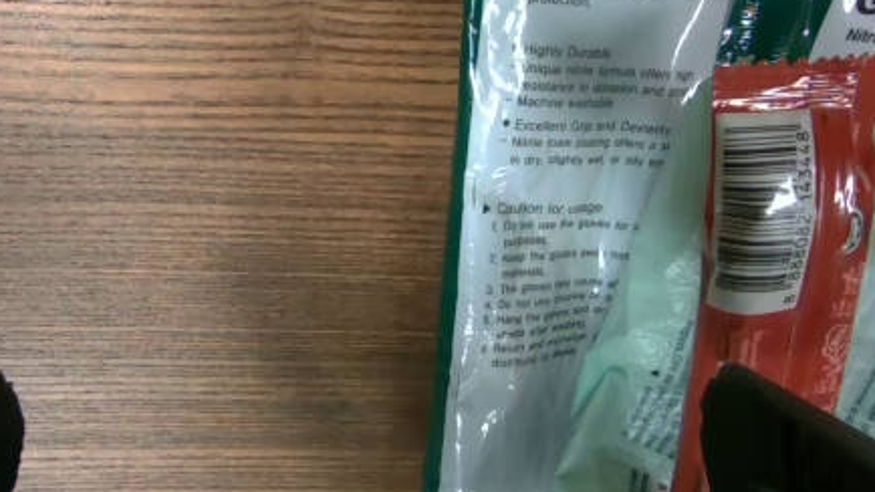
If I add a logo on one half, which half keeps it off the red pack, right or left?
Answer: Left
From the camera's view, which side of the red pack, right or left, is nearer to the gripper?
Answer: Left
